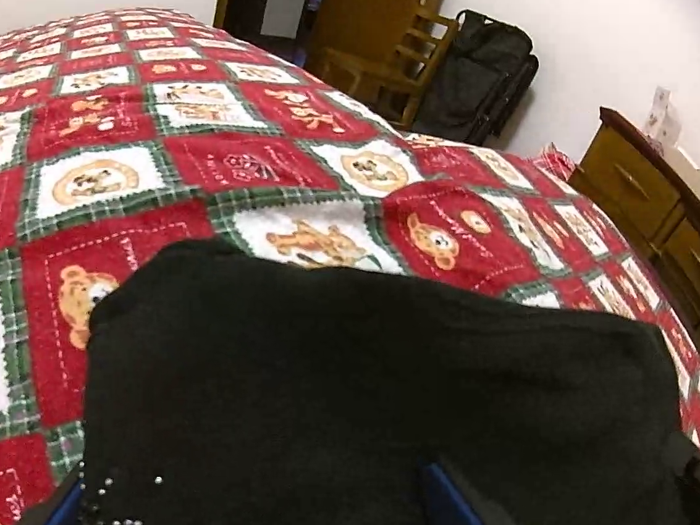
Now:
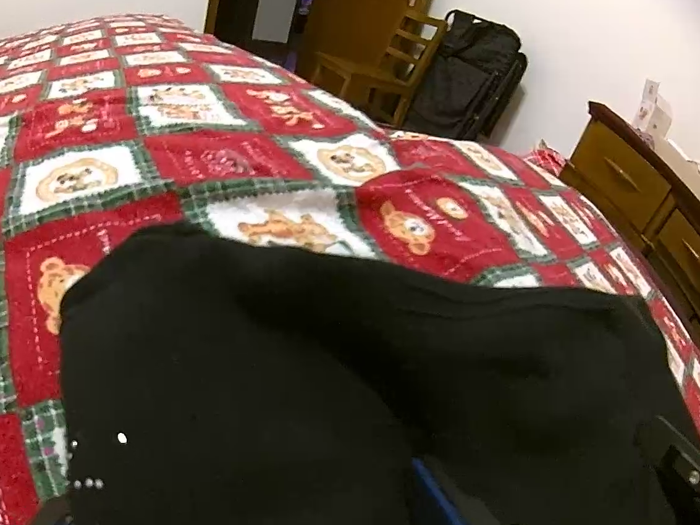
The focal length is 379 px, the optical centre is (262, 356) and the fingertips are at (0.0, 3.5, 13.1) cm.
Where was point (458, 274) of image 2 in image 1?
[482, 291]
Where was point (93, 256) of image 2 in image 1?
[117, 265]
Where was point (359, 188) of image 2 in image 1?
[386, 199]
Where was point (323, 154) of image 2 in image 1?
[346, 160]
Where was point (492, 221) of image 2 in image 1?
[514, 235]
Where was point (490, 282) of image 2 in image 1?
[515, 301]
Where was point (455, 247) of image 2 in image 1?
[480, 263]
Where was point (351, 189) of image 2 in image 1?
[378, 200]
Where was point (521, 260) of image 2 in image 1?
[541, 277]
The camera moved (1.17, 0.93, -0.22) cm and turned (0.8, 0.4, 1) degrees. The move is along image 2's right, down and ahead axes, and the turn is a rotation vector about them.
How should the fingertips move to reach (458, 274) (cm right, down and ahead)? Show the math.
In image 1: (482, 291)
Lens distortion: too large to triangulate
Depth by eye ≈ 18.3 cm
Right of the camera ≈ 10.7 cm
Down from the camera ≈ -4.4 cm
From the fingertips = (right, down, depth) - fingertips = (10.7, -4.4, 18.3) - (0.0, 3.5, 13.1) = (10.7, -7.9, 5.2) cm
Between the fingers? no
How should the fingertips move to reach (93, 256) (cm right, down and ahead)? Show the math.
In image 1: (117, 265)
Lens distortion: too large to triangulate
Depth by eye ≈ 15.6 cm
Right of the camera ≈ -7.7 cm
Down from the camera ≈ -4.6 cm
From the fingertips = (right, down, depth) - fingertips = (-7.7, -4.6, 15.6) - (0.0, 3.5, 13.1) = (-7.7, -8.1, 2.5) cm
Between the fingers? no
